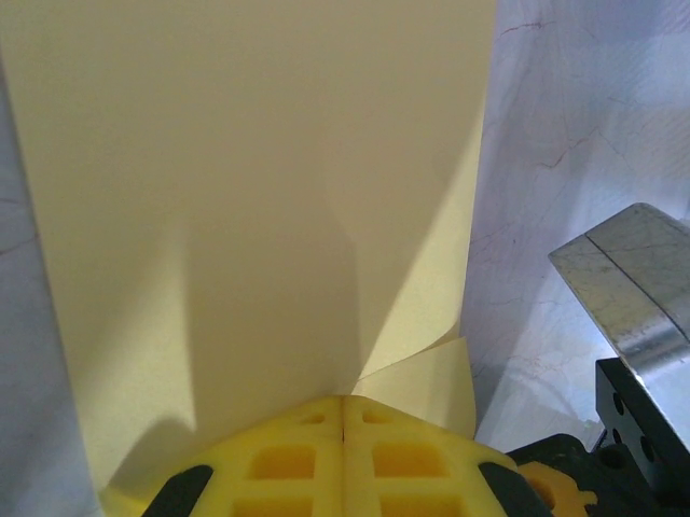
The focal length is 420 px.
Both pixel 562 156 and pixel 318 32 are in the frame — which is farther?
pixel 562 156

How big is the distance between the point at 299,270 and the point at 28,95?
0.047 m

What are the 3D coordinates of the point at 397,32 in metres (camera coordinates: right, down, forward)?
(0.012, -0.046, 0.086)

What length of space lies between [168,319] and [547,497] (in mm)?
109

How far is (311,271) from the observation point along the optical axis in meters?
0.082

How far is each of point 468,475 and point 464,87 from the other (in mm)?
89

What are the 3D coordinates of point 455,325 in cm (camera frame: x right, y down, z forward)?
(3.5, 2.0, 12.8)

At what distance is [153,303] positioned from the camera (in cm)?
6.1

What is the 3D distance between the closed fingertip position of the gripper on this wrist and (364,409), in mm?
13

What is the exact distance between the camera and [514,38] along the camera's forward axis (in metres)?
0.121

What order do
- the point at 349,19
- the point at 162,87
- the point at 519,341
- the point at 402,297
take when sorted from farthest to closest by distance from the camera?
the point at 519,341
the point at 402,297
the point at 349,19
the point at 162,87

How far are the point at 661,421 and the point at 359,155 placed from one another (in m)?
0.108

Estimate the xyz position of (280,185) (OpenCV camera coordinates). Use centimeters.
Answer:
(-1.0, -1.3, 7.2)

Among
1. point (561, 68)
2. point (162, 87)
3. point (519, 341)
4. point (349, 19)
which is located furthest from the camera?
point (519, 341)

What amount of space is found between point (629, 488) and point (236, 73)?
12.9 cm

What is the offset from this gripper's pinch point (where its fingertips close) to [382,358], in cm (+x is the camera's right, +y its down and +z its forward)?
(1.0, -1.1, 1.2)

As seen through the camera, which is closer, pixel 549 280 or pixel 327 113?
pixel 327 113

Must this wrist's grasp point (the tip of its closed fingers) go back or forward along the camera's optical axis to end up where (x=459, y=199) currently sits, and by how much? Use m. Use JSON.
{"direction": "forward", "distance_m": 0.023}

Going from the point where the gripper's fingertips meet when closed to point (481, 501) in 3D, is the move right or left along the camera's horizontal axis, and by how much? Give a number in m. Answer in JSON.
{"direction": "right", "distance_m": 0.018}

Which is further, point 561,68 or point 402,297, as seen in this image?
point 561,68

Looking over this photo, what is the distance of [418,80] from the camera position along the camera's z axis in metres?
0.093

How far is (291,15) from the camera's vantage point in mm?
67

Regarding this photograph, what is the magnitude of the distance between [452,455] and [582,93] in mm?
163

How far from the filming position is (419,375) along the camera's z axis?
0.118 m

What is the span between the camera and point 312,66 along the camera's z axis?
7.2 centimetres

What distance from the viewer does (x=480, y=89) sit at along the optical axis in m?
0.113

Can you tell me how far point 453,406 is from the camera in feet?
0.448
